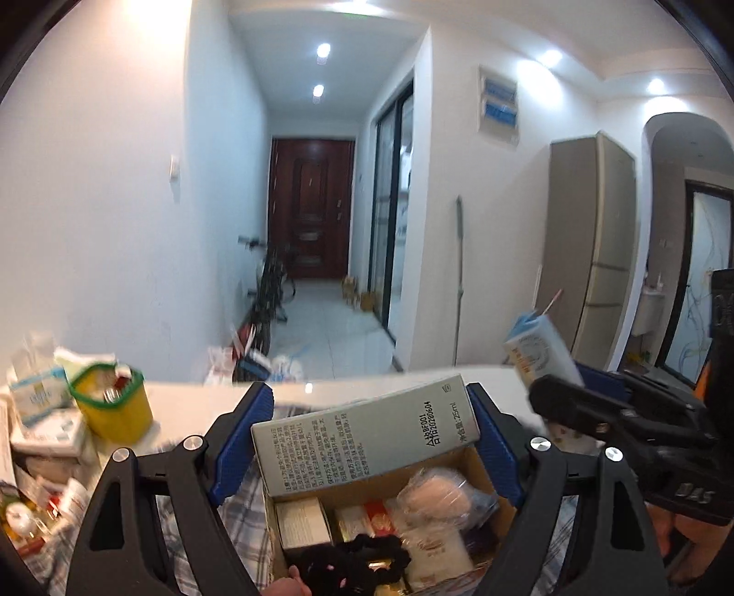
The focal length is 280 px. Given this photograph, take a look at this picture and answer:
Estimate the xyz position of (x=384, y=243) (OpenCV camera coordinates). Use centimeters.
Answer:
(16.9, -62.4, 260.2)

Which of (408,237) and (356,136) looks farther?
(356,136)

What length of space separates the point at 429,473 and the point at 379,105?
10.250 feet

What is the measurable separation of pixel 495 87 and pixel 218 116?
175.9 centimetres

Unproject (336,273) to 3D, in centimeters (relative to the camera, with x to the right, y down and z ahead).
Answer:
(-45.2, -54.2, 414.0)

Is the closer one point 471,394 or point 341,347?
point 471,394

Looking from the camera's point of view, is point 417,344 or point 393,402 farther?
point 417,344

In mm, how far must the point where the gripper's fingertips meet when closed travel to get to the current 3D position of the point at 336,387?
395

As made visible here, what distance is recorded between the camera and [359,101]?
8.808 ft

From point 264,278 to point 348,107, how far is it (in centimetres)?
249.9

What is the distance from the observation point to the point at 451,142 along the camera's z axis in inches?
52.57

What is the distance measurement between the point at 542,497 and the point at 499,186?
1.797m

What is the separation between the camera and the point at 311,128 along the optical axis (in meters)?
3.336

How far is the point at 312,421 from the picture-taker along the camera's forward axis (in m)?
0.088

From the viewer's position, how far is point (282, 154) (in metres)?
3.408

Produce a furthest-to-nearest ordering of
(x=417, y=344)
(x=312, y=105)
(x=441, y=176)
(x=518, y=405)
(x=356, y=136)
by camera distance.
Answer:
(x=356, y=136) → (x=312, y=105) → (x=417, y=344) → (x=441, y=176) → (x=518, y=405)

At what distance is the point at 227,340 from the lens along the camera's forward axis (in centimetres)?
193.8

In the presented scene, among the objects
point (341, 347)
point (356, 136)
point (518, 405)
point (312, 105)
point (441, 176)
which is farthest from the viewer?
point (356, 136)

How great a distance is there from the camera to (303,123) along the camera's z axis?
328.8cm

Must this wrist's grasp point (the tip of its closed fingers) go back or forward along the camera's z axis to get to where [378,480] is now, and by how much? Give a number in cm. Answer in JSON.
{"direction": "forward", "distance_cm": 10.2}

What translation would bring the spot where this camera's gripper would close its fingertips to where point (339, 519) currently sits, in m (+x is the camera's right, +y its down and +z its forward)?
(-0.026, 0.170, 0.090)

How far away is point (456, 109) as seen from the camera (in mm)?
1269

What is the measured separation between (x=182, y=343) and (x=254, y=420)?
4.450 feet

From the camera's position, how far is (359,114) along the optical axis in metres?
3.095

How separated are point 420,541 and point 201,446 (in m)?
0.214

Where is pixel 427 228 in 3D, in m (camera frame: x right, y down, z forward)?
(0.330, -0.447, 1.469)

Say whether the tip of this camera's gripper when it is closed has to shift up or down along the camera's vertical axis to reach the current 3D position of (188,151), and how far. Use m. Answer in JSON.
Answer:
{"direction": "up", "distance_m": 0.811}
